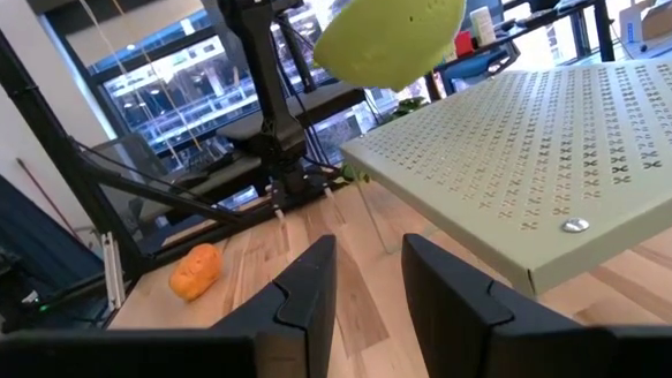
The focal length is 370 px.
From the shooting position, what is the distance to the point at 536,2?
2823 mm

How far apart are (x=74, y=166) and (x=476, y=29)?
2345 millimetres

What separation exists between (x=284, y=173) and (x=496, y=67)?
325.3 cm

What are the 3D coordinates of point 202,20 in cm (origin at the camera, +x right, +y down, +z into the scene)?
(-124.4, -157.1, 345.7)

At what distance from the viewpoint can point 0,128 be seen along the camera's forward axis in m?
3.096

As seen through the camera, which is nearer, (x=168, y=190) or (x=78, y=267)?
(x=168, y=190)

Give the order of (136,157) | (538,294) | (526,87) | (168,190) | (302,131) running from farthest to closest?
1. (136,157)
2. (168,190)
3. (302,131)
4. (526,87)
5. (538,294)

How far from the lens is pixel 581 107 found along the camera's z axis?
25.4 cm

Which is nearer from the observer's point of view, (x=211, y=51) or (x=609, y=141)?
(x=609, y=141)

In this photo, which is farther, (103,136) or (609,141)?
(103,136)

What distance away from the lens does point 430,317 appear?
83 millimetres

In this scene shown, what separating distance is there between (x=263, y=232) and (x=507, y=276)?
0.606 m

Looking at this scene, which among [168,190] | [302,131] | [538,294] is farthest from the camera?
[168,190]

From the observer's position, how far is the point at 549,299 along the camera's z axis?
1.024 ft

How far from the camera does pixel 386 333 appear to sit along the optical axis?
13.83 inches

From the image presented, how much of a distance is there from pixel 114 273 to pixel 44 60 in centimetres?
328.3

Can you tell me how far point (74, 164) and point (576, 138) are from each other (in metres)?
0.779

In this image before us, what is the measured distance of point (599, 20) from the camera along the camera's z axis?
273.2cm

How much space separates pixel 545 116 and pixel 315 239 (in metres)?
0.404

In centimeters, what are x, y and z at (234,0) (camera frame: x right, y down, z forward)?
(-15.5, -28.7, 56.6)

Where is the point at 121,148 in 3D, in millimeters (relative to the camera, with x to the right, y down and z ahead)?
(-1269, -242, 2211)

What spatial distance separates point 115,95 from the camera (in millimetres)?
3427

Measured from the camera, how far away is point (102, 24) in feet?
10.742
